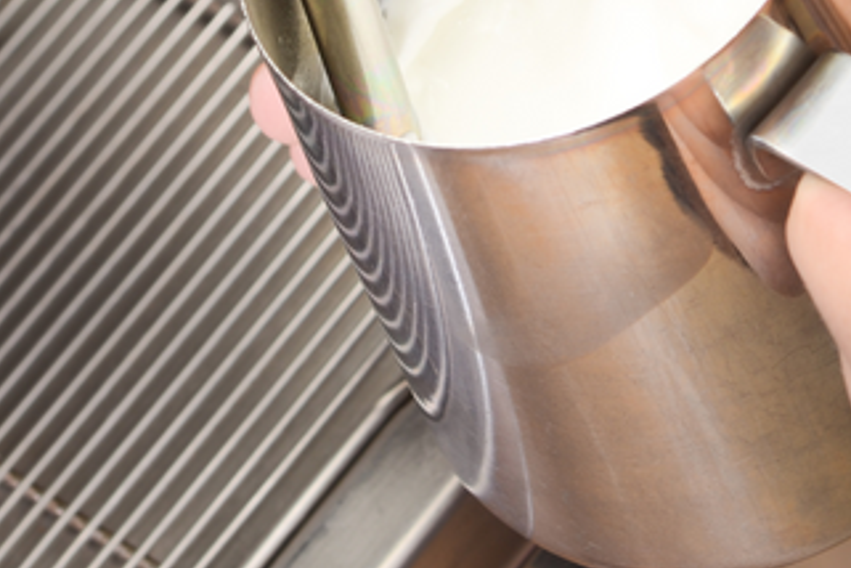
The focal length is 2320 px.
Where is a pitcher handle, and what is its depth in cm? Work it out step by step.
Pixel: (831, 123)
Edges: (828, 54), (831, 181)
Span in pixels = √((831 - 828)² + (181 - 54)²) = 127 px
Physical span ≈ 1.7 cm
Depth = focal length × physical span / span in pixels = 2320 × 1.7 / 127 = 31.1 cm
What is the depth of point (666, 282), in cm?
31.2
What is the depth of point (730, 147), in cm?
30.3
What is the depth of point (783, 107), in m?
0.304
